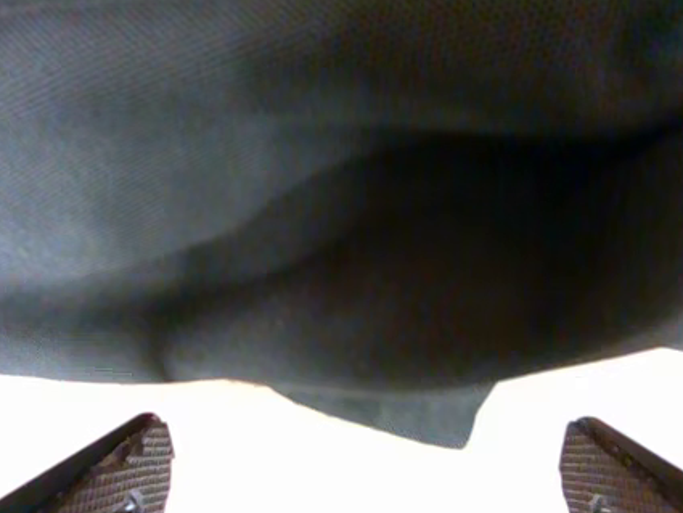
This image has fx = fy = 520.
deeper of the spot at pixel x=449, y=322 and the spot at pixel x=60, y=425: the spot at pixel x=60, y=425
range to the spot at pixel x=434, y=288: 103mm
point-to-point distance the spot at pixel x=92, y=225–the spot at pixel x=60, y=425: 80mm
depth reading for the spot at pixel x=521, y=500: 147mm
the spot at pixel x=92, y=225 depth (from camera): 117mm
